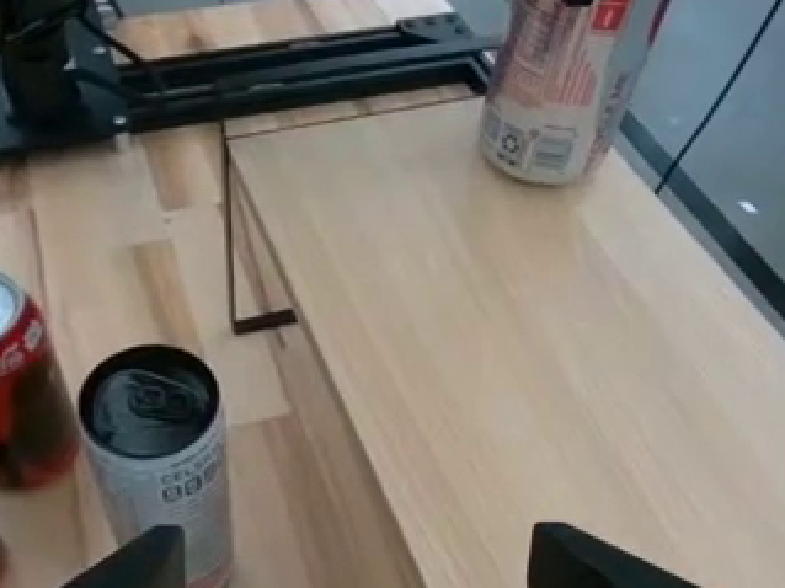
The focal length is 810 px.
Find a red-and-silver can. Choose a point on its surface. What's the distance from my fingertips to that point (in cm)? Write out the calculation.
Where the fingertips would meet: at (368, 550), depth ≈ 10.9 cm
Red-and-silver can: at (564, 79), depth ≈ 35.5 cm
Ahead = object depth − fingertip depth = 35.5 − 10.9 = 24.6 cm
Right of the fingertips ≈ 11.1 cm
Down from the fingertips ≈ -16.7 cm
Distance = √(ahead² + right² + down²) = √(24.6² + 11.1² + (-16.7)²) = 31.7 cm
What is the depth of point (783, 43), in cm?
238.4
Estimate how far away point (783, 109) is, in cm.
217.0
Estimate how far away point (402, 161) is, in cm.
41.7
